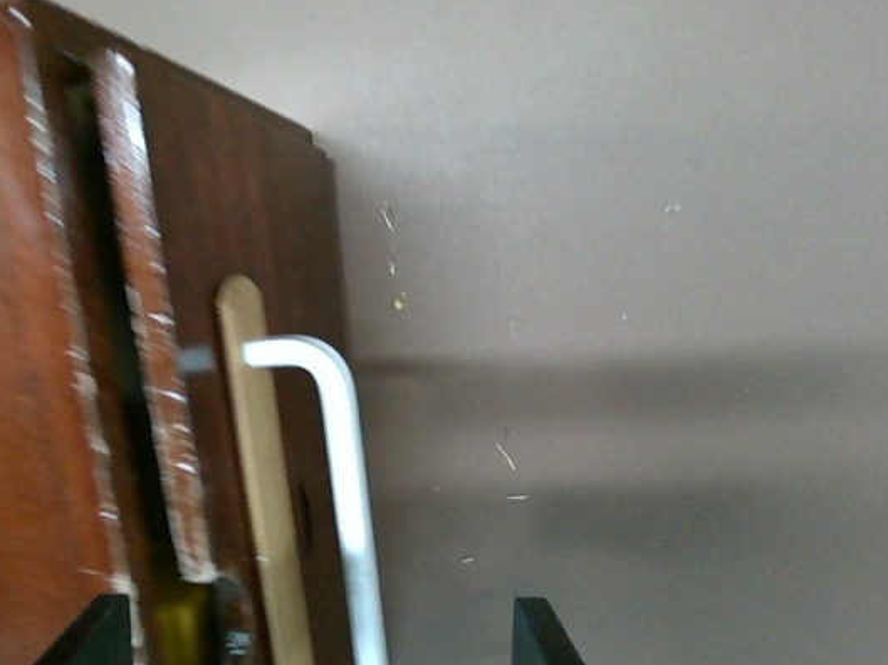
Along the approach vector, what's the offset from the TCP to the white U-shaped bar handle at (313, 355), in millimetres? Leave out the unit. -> 39
